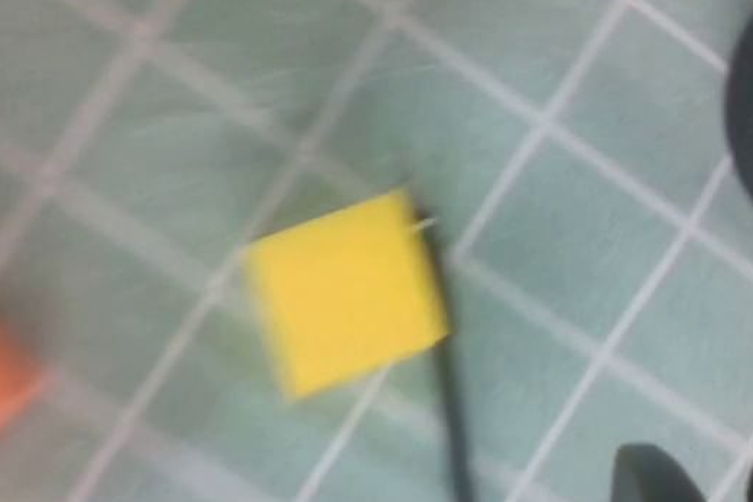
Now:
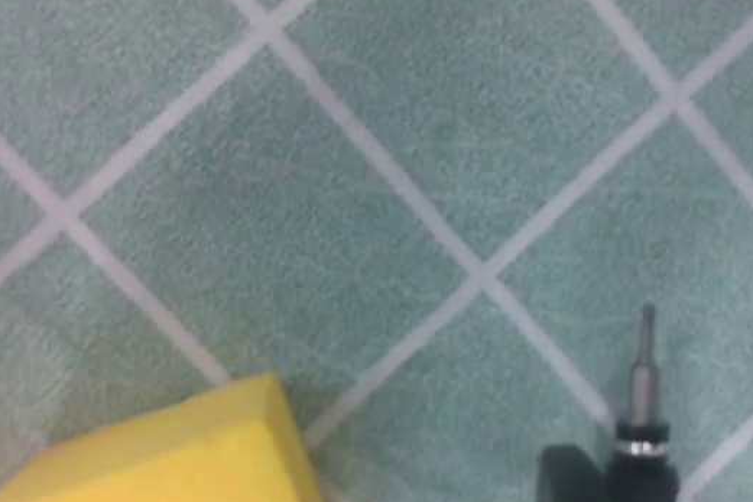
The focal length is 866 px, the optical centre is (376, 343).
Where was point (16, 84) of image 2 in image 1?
out of view
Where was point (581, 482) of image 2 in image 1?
on the gripper
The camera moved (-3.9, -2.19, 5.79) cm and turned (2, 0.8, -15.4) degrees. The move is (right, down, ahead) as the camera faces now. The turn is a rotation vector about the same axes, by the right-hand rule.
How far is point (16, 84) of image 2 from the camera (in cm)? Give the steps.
In image 1: out of view, so can't triangulate
Estimated depth: about 13.8 cm
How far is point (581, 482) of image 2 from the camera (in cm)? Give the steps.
In image 1: it moves with the camera, so can't triangulate
Estimated depth: about 10.3 cm
